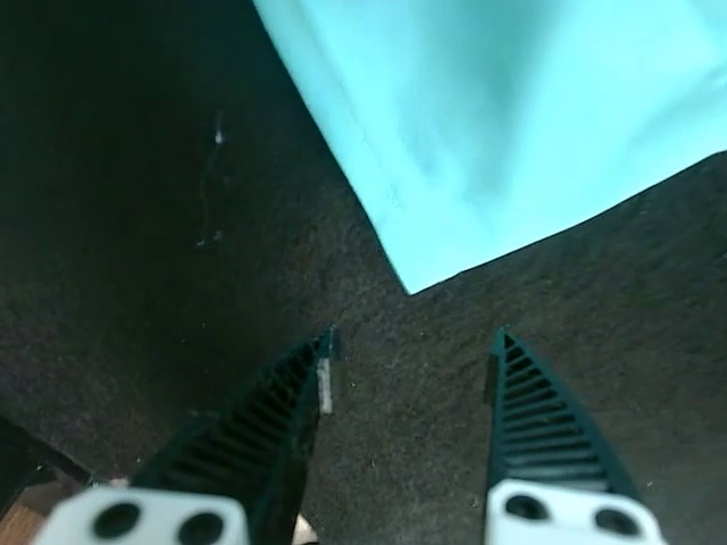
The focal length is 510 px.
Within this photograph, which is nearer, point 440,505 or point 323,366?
point 323,366

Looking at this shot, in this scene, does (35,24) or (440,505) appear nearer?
(35,24)

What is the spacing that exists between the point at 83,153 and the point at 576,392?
0.615 ft

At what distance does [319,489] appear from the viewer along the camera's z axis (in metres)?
0.225

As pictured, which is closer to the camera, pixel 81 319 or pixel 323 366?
pixel 323 366

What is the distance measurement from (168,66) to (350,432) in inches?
5.74

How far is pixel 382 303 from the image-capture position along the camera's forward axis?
17.9 cm

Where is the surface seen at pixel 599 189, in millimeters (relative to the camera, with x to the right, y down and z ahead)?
(66, -25, 155)

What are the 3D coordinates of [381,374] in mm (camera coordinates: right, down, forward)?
(0, 38, 192)

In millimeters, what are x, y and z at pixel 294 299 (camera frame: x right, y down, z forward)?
(-30, 9, 180)

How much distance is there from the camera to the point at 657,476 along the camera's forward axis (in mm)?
209

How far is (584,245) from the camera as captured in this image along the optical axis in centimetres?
16.5

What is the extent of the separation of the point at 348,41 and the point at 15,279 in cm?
14.4

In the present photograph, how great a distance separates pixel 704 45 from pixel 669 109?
0.018m

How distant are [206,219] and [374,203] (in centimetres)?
5.6

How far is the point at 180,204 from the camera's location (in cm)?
16.6

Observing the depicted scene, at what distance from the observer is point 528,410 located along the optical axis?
0.327ft

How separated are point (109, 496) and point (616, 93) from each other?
149mm

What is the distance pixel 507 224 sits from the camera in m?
0.162

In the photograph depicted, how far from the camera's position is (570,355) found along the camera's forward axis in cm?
18.4

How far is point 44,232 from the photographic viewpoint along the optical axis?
0.174m
